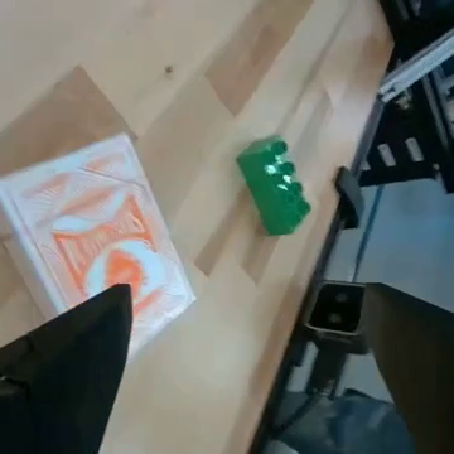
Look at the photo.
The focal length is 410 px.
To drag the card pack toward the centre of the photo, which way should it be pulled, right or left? right
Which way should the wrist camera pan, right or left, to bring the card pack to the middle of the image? left
